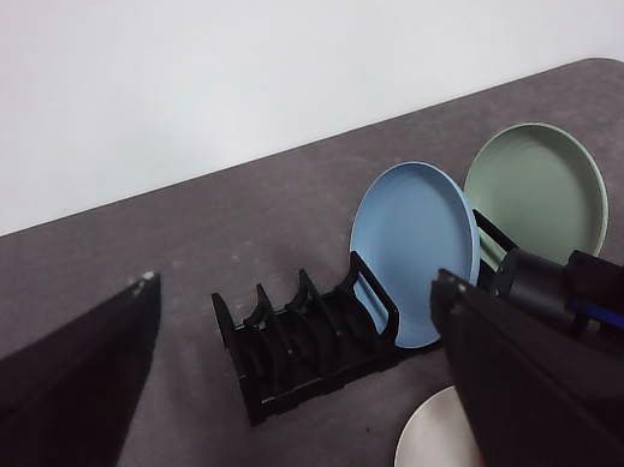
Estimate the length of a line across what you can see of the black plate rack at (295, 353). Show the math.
True size ≈ 12.2 cm
Opposite edges: (298, 286), (341, 387)
Size in pixels = √((341 - 298)² + (387 - 286)²) = 110 px
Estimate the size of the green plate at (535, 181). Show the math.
True size ≈ 17.8 cm
Opposite edges: (488, 142), (602, 240)
Size in pixels = √((602 - 488)² + (240 - 142)²) = 150 px
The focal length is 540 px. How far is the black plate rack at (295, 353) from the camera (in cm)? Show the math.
Distance from the camera = focal length × true size / size in pixels = 540 × 12.2 / 110 = 59.9 cm
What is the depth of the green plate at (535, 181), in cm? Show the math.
Distance from the camera = focal length × true size / size in pixels = 540 × 17.8 / 150 = 64.1 cm
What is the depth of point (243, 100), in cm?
90.5
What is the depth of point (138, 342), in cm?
11.4
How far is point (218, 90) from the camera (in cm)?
88.0
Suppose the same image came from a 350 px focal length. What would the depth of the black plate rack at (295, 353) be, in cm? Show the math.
Distance from the camera = focal length × true size / size in pixels = 350 × 12.2 / 110 = 38.8 cm
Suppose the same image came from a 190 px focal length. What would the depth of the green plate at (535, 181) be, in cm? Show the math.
Distance from the camera = focal length × true size / size in pixels = 190 × 17.8 / 150 = 22.5 cm
